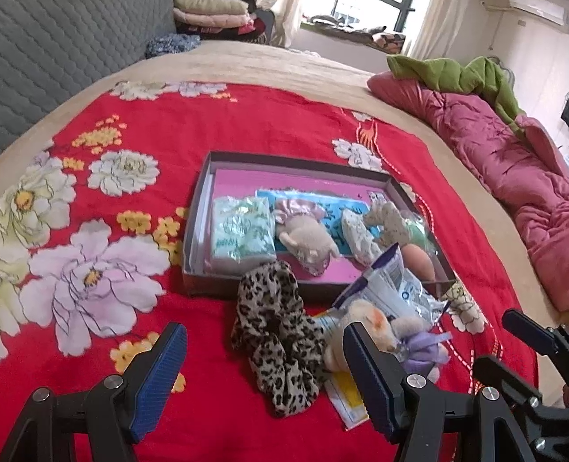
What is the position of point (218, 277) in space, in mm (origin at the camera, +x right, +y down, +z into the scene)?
(-55, 39, 221)

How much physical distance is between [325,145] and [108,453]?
0.536 m

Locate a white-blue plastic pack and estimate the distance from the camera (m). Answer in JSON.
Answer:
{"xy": [392, 278], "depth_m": 0.226}

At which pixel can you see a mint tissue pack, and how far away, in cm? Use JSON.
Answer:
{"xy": [243, 227], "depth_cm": 23.9}

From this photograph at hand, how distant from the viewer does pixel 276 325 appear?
8.13 inches

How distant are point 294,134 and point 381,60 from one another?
281.4cm

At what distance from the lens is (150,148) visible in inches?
15.03

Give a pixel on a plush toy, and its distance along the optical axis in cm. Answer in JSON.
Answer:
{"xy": [308, 238], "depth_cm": 26.4}

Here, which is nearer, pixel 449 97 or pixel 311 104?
pixel 311 104

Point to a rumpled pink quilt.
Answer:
[546, 216]

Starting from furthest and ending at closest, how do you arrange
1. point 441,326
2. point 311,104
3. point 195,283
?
point 311,104 > point 441,326 > point 195,283

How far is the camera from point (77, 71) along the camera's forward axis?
20.76 inches

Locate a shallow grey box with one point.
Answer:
[201, 191]

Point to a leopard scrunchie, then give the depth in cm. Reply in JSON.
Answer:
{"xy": [277, 340], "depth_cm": 19.4}

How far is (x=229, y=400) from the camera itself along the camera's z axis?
177 mm

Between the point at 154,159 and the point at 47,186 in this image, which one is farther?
the point at 154,159

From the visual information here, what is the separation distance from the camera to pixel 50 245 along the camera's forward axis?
226 mm

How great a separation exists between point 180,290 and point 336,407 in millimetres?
174

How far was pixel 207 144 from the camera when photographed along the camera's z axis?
430 mm

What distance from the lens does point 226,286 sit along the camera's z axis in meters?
0.229

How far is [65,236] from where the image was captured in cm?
24.2

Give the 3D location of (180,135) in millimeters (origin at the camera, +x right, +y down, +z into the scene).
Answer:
(-176, -169, 430)

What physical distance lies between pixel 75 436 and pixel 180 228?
0.240m
